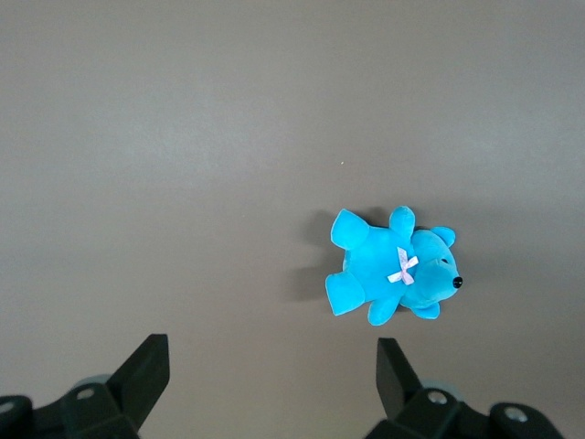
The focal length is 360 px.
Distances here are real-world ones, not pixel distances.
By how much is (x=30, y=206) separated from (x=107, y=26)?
0.30m

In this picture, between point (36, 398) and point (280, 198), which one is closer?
point (280, 198)

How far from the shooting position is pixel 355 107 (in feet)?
1.70

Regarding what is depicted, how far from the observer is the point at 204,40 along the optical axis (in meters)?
0.51

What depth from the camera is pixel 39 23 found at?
51.4 centimetres

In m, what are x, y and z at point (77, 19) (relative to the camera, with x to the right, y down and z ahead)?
(-0.316, -0.297, 0.512)

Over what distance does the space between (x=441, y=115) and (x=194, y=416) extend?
63.4cm

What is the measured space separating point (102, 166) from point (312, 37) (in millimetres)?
369

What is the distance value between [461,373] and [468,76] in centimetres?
46.3

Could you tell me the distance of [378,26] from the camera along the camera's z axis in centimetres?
50.0

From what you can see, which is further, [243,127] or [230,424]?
[230,424]

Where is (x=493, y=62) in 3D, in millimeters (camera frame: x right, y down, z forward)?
(283, -231, 502)

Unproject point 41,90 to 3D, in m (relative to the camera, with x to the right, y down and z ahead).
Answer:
(-0.381, -0.201, 0.529)

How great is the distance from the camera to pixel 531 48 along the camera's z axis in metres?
0.50

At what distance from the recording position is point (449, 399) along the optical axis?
9.9 cm

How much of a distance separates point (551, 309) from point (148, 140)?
2.223 feet

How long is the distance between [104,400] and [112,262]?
1.739ft

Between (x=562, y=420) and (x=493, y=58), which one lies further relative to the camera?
(x=562, y=420)

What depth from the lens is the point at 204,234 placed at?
55.6 cm

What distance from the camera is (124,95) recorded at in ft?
1.73

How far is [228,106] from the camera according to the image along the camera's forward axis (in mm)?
526
